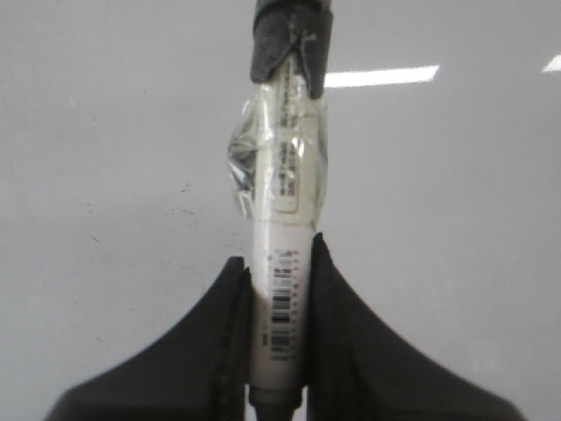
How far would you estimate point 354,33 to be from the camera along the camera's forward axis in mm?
245

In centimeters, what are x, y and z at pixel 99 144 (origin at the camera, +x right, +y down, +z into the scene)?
(-10.5, -2.8, 25.1)

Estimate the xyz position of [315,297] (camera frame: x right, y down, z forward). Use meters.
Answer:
(0.007, 0.023, 0.095)

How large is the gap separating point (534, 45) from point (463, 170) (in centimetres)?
8.0

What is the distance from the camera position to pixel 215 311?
8.3cm

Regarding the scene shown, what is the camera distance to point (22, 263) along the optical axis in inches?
10.37

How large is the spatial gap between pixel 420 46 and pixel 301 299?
0.195 metres

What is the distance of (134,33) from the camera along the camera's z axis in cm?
24.1

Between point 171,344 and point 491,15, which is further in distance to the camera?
point 491,15

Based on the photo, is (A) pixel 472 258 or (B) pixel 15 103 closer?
(B) pixel 15 103

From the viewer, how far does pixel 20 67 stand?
242mm

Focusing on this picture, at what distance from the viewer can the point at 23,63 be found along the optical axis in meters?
0.242

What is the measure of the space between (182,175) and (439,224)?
0.523 feet

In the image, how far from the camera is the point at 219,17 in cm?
24.1

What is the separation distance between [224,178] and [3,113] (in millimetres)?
129

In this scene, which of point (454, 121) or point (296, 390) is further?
point (454, 121)

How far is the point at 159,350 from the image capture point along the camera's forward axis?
2.72 inches

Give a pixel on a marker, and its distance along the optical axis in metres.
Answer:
(282, 254), 0.104 metres
